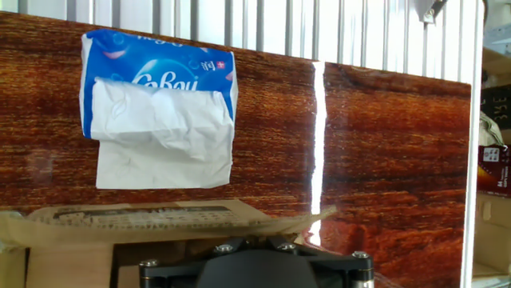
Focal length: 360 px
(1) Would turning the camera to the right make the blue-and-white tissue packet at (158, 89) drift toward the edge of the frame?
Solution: Yes
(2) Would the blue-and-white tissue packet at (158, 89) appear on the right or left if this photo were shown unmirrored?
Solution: Left
